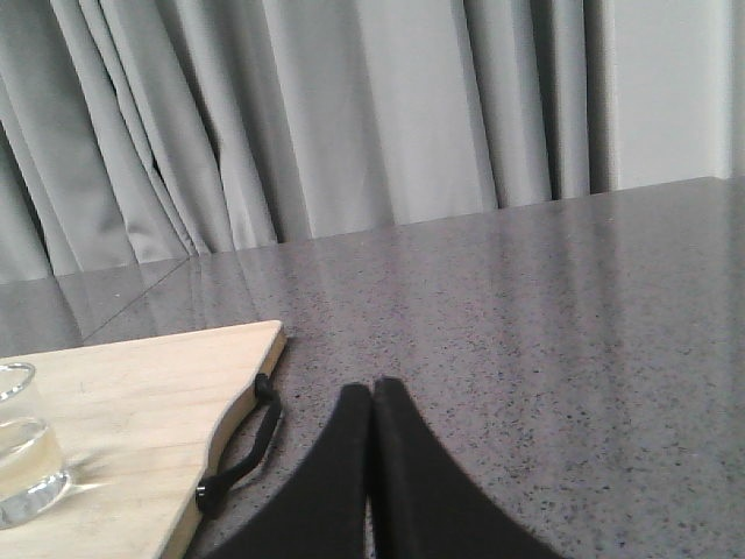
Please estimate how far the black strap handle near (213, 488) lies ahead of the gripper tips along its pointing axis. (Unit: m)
0.117 meters

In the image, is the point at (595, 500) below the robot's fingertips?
yes

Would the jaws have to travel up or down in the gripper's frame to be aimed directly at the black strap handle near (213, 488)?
down

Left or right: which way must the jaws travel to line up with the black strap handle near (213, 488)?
left

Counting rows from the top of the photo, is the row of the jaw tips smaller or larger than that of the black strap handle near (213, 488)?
smaller

